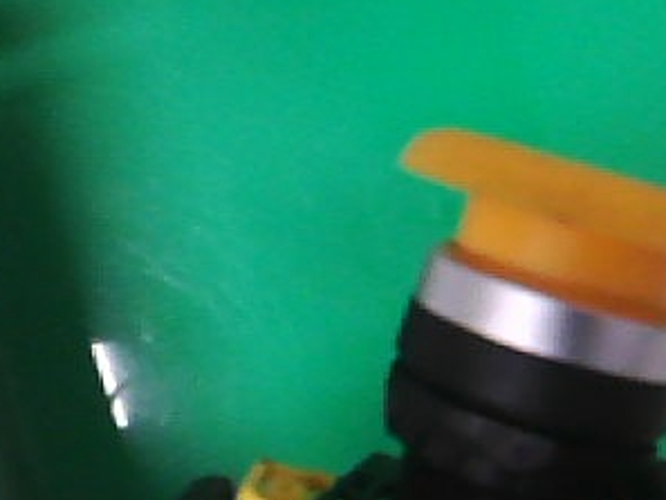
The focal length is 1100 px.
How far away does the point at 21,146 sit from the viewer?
26.0 centimetres

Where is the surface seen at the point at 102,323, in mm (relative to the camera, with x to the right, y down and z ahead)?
(-52, 17, 258)

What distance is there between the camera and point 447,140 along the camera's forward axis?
115 millimetres

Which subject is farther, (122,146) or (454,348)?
(122,146)

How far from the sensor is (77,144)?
261 millimetres

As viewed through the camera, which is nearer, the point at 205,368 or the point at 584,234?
the point at 584,234

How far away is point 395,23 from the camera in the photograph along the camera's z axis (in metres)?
0.271

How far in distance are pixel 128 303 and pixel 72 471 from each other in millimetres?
39

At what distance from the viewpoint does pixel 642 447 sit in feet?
0.343

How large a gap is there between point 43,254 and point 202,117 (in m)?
0.048

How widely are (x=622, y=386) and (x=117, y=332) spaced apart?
0.575ft

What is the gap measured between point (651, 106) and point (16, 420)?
0.165 meters

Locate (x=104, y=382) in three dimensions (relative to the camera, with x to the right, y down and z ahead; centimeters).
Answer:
(-5.2, 3.0, 25.7)

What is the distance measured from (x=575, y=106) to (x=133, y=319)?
11.9cm

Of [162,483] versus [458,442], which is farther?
[162,483]

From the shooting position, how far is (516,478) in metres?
0.100

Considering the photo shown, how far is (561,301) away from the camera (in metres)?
0.100

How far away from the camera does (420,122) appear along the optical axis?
0.270 m

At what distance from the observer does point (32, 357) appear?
25.6cm

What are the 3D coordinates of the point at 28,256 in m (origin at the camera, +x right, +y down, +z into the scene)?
(-0.069, 0.002, 0.258)
